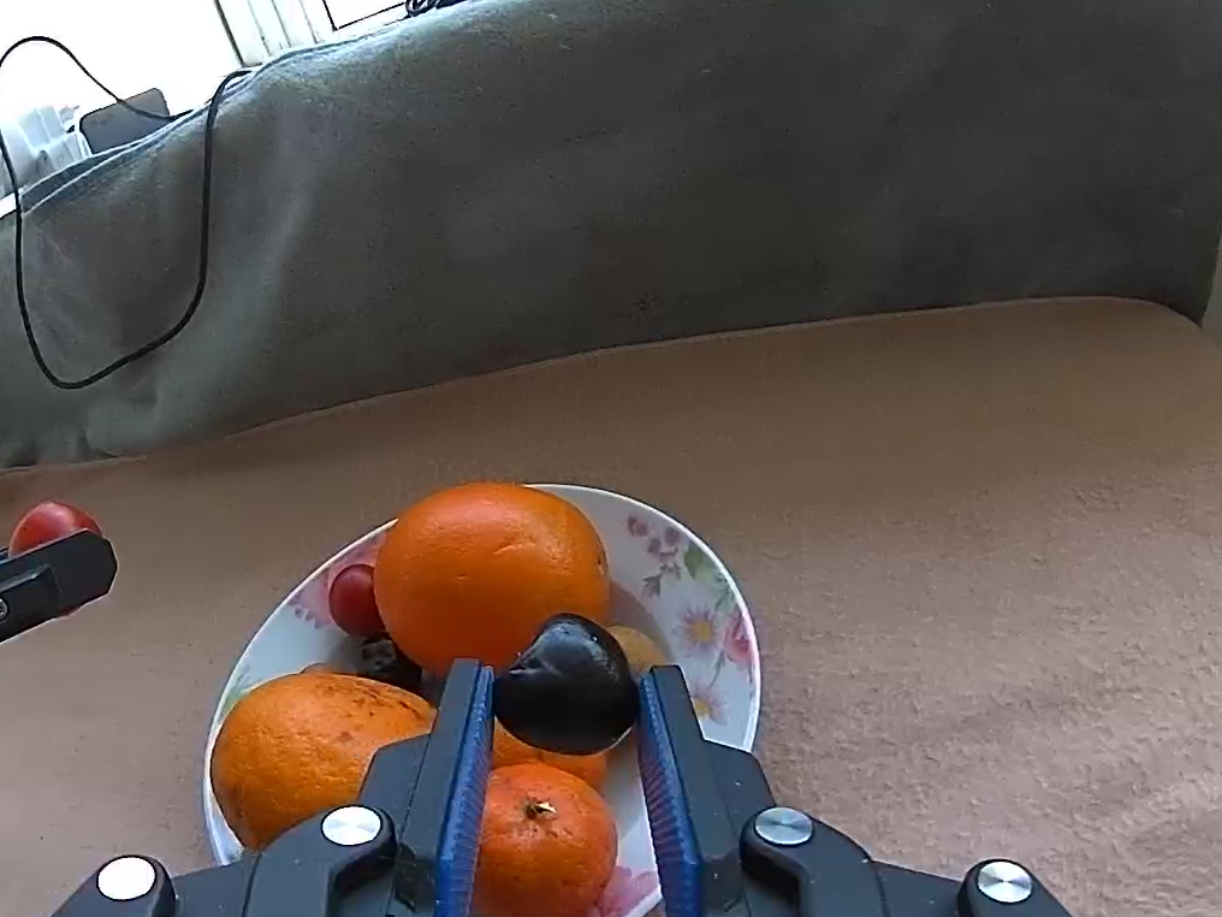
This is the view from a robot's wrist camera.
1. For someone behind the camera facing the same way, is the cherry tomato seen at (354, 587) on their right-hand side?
no
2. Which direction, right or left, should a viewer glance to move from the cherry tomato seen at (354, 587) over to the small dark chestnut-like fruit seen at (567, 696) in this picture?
right
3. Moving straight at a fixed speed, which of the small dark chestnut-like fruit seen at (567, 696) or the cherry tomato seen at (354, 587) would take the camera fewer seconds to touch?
the small dark chestnut-like fruit
